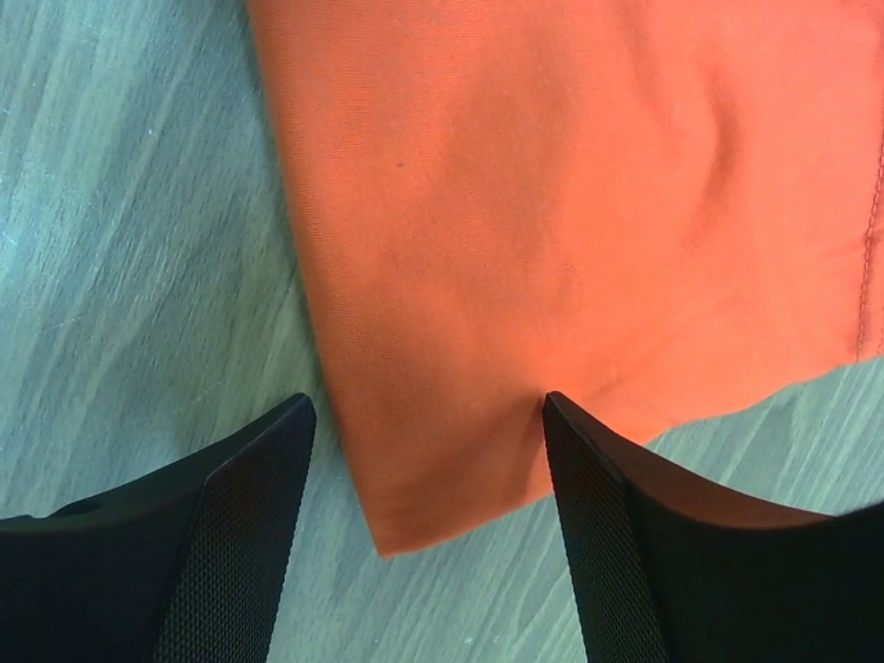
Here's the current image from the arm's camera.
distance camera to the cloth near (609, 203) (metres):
0.17
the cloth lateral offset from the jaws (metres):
right: 0.06
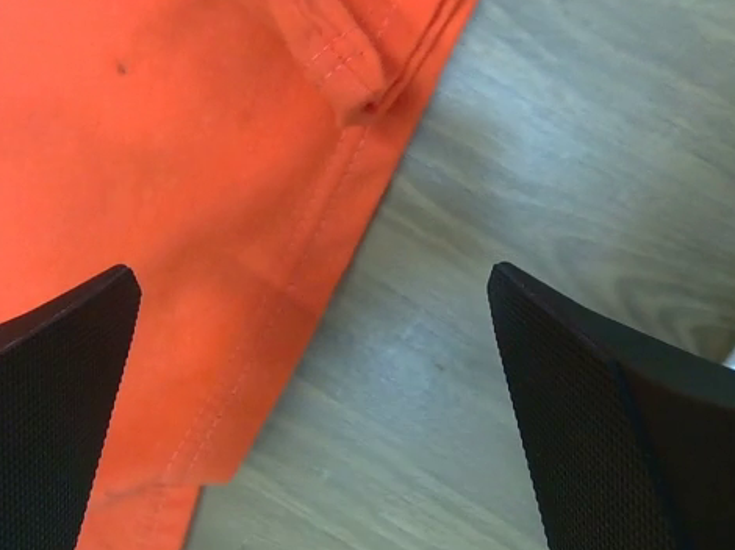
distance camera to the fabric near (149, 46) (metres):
0.19
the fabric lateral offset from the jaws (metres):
left: 0.05
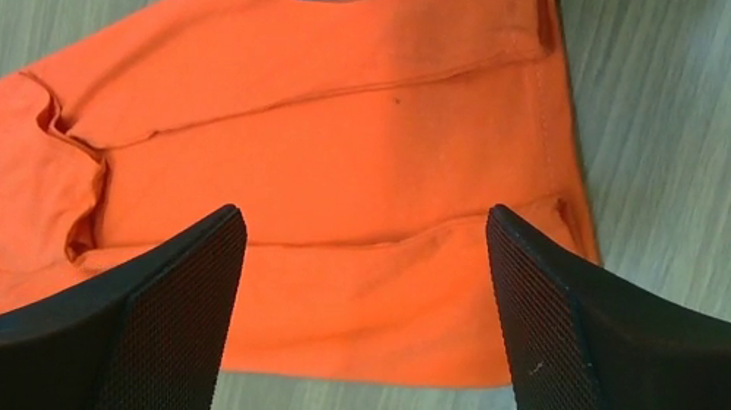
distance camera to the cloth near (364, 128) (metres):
0.31
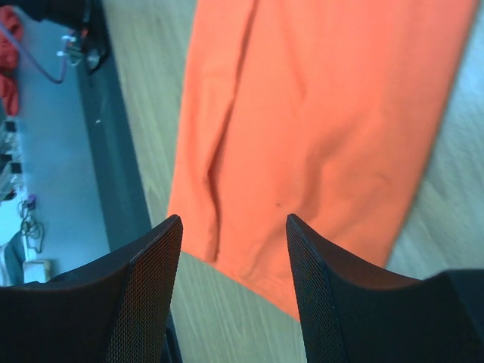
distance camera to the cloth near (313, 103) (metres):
0.24
